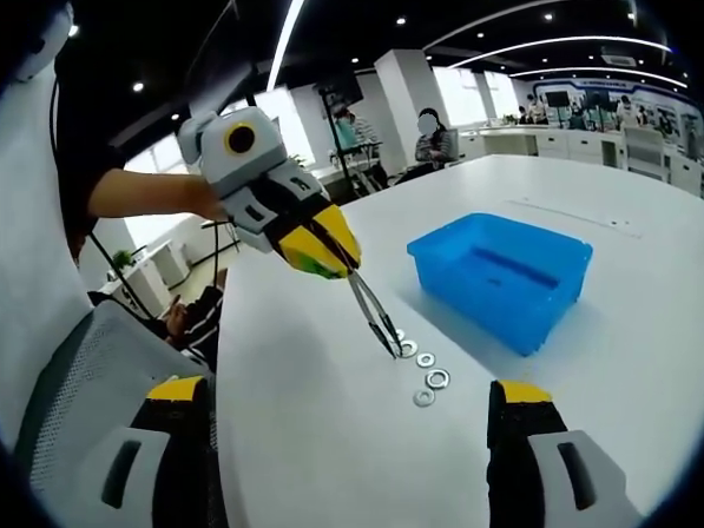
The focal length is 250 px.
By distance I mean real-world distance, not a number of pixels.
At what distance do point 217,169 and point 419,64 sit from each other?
484.8 centimetres

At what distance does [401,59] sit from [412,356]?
15.498 ft

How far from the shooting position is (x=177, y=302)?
28.33 inches

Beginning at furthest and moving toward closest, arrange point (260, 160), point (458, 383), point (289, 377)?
1. point (289, 377)
2. point (260, 160)
3. point (458, 383)

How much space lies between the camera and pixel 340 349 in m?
0.229

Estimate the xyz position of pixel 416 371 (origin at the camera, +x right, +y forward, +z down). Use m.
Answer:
(0.051, 0.179, 0.085)

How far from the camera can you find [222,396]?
0.206 m

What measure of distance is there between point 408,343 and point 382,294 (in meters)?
0.090

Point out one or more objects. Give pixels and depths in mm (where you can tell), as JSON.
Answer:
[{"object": "tweezers", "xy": [373, 305]}, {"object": "blue container", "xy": [511, 312], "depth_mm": 152}, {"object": "white table", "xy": [303, 456], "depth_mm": 136}]

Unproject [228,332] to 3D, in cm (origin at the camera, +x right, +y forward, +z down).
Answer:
(-17.6, 31.4, 9.7)

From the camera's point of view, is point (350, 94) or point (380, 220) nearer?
point (380, 220)

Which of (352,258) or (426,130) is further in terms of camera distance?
(426,130)

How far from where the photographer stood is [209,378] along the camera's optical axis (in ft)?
0.768

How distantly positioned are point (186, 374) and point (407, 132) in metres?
4.694

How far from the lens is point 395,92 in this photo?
363.3cm

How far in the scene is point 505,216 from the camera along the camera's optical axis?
0.369 m

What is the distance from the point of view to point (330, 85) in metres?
1.610

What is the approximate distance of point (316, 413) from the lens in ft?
0.557
